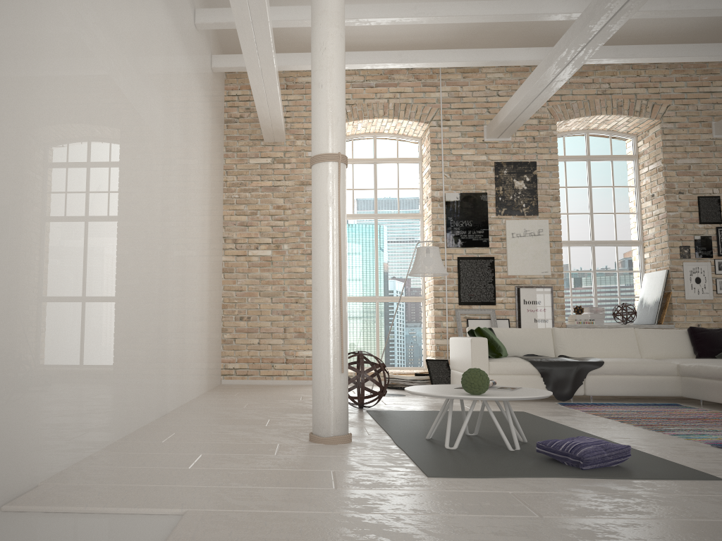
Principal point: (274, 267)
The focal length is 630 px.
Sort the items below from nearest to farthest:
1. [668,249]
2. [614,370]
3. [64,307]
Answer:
[64,307]
[614,370]
[668,249]

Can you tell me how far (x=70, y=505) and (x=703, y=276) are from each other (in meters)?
9.07

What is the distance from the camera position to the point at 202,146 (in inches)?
290

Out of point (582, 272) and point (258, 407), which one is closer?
point (258, 407)

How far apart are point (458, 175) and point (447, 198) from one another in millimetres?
374

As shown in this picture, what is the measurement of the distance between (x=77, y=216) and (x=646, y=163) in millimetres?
8848

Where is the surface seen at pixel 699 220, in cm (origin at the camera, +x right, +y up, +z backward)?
(588, 65, -869)

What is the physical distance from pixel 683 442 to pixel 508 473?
71.7 inches

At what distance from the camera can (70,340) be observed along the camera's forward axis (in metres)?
3.33

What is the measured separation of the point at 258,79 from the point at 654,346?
545 centimetres

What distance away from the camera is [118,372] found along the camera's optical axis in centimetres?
416

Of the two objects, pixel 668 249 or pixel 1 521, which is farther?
pixel 668 249

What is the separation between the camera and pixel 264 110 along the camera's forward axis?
7874mm

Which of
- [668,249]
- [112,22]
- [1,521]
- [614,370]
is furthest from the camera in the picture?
[668,249]

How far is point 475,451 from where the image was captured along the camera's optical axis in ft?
12.2

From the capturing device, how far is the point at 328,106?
4269mm

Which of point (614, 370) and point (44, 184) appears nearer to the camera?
point (44, 184)

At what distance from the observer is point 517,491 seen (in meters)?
2.82

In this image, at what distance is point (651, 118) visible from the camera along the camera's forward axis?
8.89 meters

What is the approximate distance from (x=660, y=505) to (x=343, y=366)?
1904 millimetres

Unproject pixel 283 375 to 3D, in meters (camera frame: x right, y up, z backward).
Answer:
(0.12, -1.51, -8.82)

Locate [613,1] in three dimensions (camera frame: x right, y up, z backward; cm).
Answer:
(285, 224, -529)

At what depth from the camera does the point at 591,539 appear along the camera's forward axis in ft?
7.07
